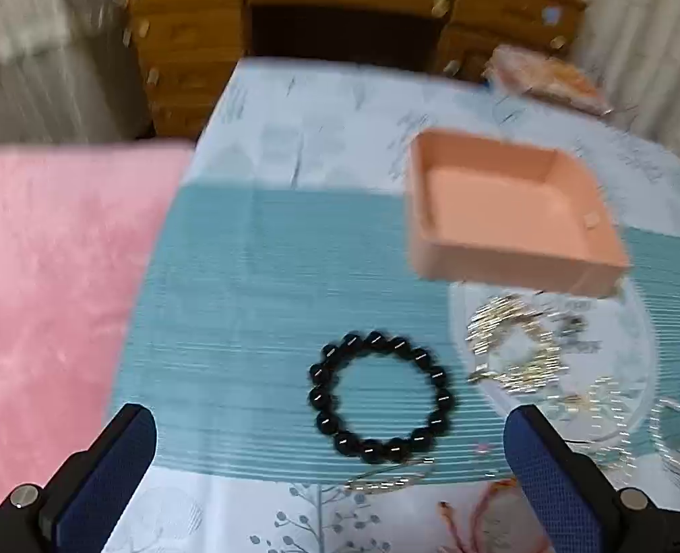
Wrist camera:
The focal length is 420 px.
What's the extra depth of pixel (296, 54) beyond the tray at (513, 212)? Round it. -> 84cm
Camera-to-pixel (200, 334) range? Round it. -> 27cm
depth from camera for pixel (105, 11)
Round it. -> 85cm
